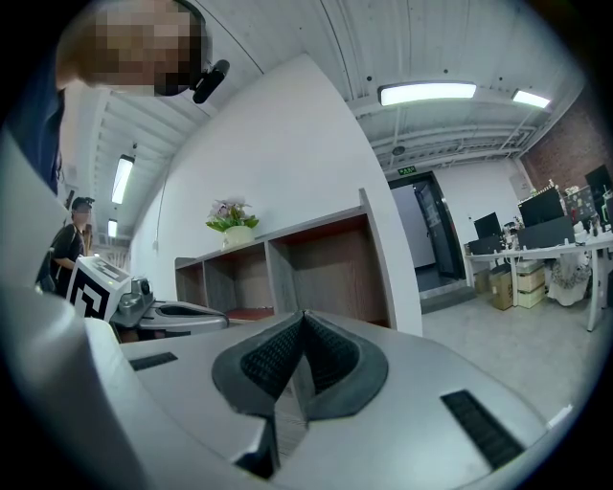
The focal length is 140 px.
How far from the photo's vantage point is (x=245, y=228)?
1.570ft

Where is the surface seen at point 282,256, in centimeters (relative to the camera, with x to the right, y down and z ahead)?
(-7.2, 4.0, 41.3)

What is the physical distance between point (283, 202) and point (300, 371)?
0.554 m

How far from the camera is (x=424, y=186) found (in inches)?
114.24

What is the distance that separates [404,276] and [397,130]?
241.5 centimetres

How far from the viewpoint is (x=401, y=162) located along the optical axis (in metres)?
2.518

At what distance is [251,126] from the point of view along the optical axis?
691mm

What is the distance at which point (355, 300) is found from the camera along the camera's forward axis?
1.277 feet

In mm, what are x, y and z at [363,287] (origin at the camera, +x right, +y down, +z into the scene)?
(160, 126, 385)

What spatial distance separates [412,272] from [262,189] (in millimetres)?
602

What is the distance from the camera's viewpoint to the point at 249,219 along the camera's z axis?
1.707 feet

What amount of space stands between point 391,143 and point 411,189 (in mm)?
1989

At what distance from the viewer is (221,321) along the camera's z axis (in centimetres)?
15.0

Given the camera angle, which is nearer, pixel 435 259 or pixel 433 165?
pixel 433 165

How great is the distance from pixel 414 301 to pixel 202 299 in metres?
0.909

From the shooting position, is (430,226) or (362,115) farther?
(430,226)

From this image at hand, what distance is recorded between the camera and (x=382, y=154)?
216.6 centimetres

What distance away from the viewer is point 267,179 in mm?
567

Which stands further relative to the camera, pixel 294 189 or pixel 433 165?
pixel 433 165

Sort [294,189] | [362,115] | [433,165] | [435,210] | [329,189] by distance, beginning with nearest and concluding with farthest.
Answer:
[329,189], [294,189], [362,115], [433,165], [435,210]

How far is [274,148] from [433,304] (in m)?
3.256

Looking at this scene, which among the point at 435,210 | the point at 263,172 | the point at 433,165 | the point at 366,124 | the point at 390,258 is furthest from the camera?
the point at 435,210

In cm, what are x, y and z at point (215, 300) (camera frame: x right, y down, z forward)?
(-34.7, 22.1, 47.8)
